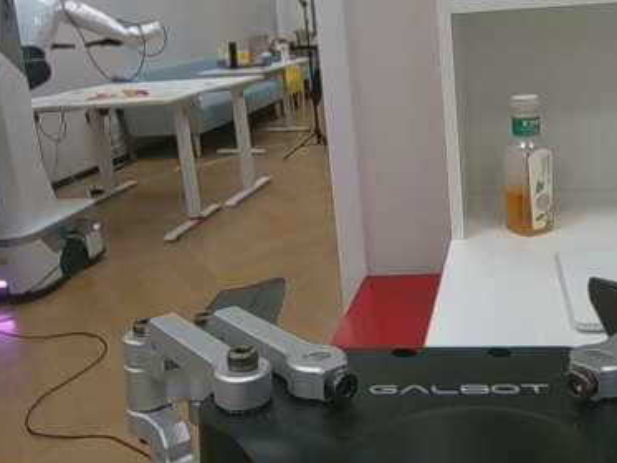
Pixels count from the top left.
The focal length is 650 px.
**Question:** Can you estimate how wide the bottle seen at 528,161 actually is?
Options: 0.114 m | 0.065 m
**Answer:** 0.065 m

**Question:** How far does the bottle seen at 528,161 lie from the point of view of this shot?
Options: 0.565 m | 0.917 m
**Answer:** 0.917 m

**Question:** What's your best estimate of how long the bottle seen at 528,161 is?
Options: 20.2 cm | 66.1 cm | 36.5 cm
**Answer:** 20.2 cm

